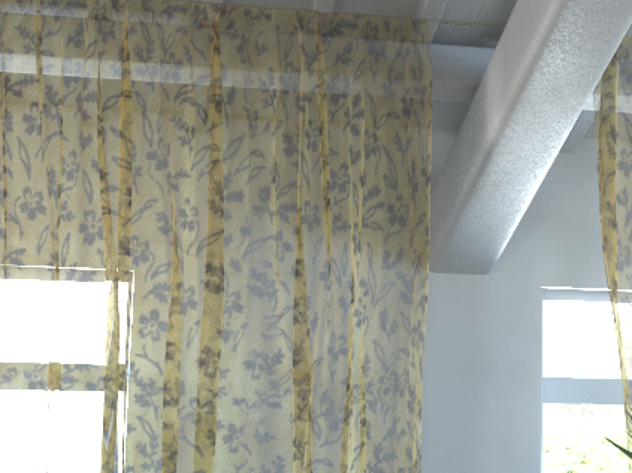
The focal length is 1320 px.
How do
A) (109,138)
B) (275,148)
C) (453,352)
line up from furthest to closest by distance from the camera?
(109,138)
(275,148)
(453,352)

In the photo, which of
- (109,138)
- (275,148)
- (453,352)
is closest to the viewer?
(453,352)

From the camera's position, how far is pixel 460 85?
17.2 ft

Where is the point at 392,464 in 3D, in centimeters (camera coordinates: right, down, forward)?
(61, 182, 1070)

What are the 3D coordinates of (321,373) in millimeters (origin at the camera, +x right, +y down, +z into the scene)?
(47, 1045, 10180)

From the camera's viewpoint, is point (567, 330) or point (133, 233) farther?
point (133, 233)

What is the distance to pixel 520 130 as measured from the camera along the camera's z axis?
16.3 ft

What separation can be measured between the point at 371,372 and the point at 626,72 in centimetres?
340

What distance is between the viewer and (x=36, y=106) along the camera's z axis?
1081 cm

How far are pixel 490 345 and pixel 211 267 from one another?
30.7ft

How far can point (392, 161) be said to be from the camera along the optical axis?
11128mm

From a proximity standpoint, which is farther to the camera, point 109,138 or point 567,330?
point 109,138

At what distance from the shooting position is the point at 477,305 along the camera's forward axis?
5.91m

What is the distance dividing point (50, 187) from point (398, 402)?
319cm

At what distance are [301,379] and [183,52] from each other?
17.1 ft

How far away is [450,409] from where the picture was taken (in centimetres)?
585

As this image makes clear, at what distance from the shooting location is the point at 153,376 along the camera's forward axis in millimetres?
10444

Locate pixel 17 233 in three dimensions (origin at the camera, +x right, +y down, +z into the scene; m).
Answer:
(-2.32, -0.03, 10.31)

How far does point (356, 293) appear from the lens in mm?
10228

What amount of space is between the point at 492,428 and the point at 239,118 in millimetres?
5635

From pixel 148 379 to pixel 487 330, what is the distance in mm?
5012

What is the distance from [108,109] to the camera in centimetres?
1085
